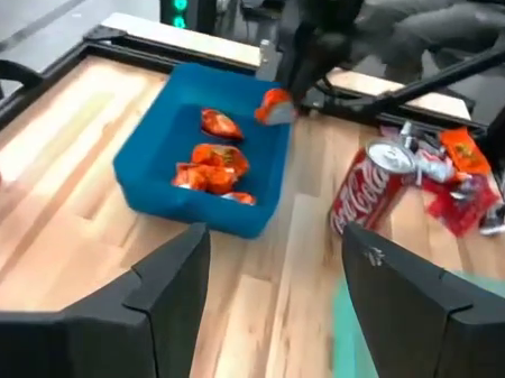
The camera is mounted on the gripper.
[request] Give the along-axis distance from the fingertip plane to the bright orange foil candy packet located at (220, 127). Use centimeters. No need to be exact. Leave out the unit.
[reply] 43
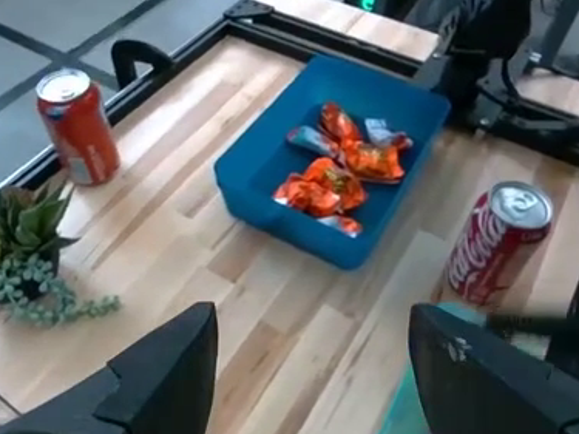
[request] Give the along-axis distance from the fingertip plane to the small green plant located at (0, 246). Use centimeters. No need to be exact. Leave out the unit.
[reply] 33
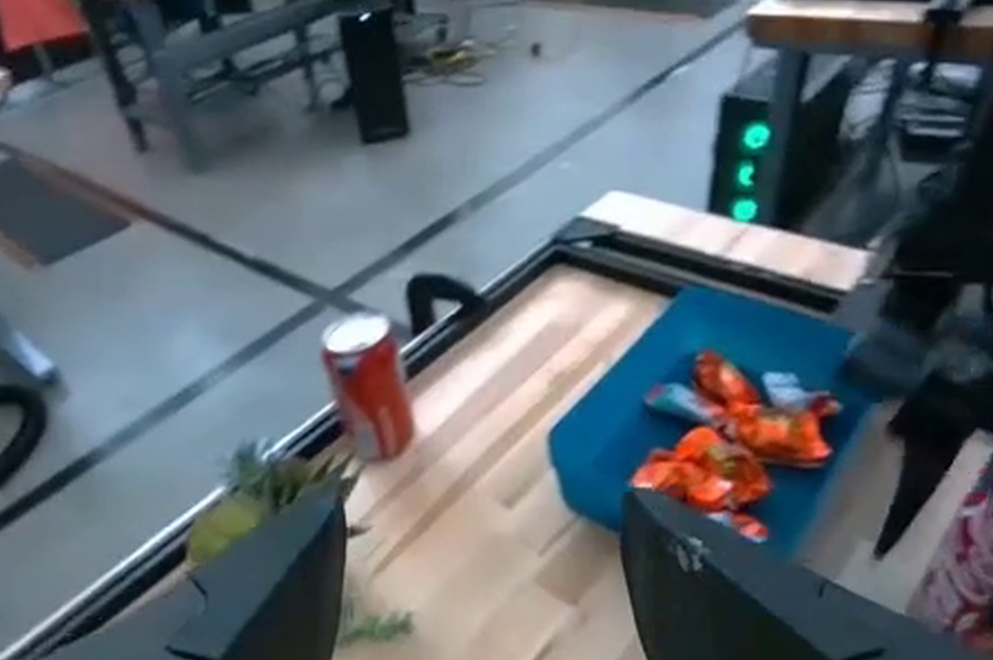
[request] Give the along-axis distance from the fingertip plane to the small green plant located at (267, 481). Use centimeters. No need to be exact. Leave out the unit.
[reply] 36
